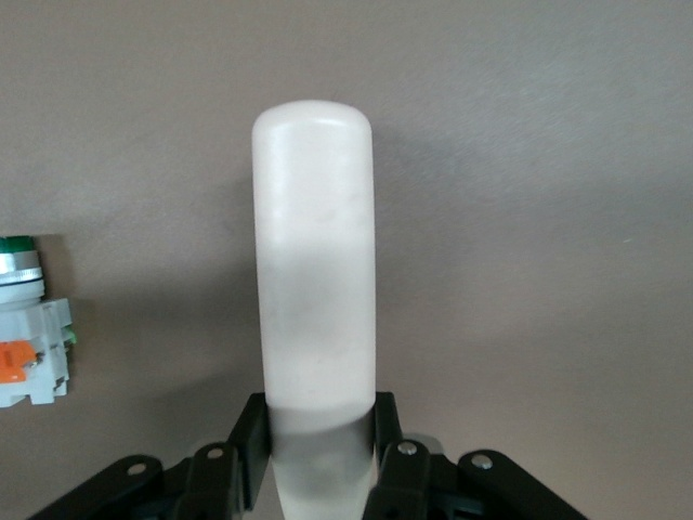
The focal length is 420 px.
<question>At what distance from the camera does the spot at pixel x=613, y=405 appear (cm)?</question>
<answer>21.7cm</answer>
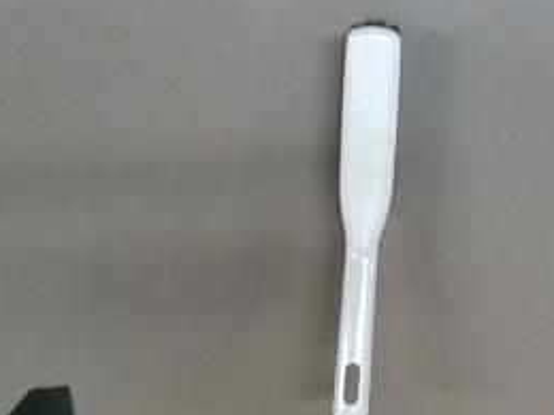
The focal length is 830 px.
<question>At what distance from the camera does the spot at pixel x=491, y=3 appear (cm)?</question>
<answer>59.1cm</answer>
